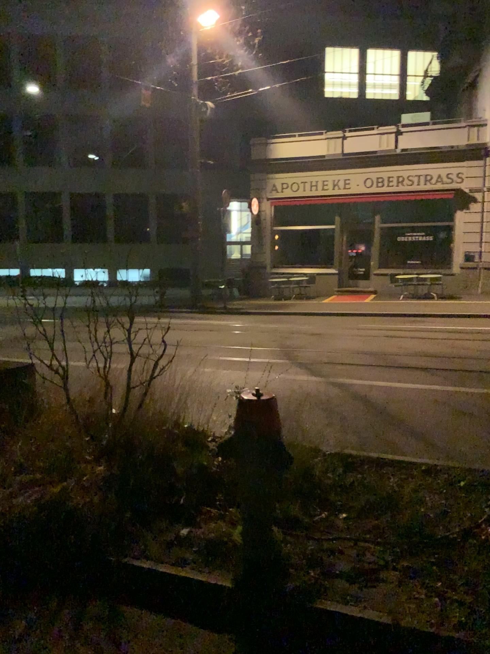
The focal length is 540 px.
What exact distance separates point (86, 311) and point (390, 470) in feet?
7.05

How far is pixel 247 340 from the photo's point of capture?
11.8 ft

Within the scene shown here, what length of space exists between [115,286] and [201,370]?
2.65 ft

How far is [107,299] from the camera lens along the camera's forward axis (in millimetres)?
3482

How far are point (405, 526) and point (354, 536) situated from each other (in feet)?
0.90

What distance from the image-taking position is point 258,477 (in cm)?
240

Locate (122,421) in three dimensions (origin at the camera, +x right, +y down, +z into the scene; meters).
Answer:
(-0.79, 0.66, 3.54)

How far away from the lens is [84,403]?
380cm

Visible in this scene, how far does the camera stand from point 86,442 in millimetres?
3438

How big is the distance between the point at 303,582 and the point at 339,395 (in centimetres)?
140

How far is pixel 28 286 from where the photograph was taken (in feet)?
10.7

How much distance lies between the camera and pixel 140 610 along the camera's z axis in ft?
7.65

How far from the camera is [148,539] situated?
2.70 m

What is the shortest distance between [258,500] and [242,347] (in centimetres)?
133

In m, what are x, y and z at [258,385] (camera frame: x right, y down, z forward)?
(0.09, 0.43, 3.54)

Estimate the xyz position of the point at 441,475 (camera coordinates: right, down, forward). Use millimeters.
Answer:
(1141, 897, 3145)

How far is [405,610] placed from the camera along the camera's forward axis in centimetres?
215
